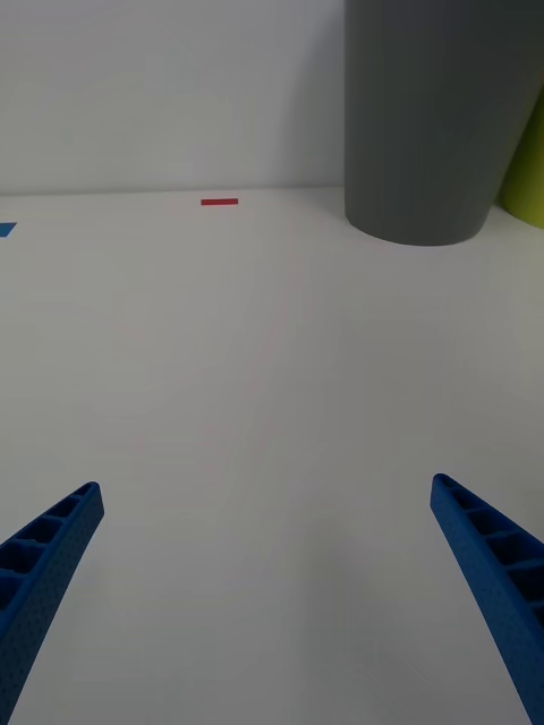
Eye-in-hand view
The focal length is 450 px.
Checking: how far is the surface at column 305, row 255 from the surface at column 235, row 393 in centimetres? 20.6 cm
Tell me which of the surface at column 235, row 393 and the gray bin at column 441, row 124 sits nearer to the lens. the surface at column 235, row 393
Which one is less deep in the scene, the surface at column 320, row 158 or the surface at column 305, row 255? the surface at column 305, row 255
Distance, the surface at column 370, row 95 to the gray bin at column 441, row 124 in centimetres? 6.9 cm
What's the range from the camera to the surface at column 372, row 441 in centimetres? 26.7 cm
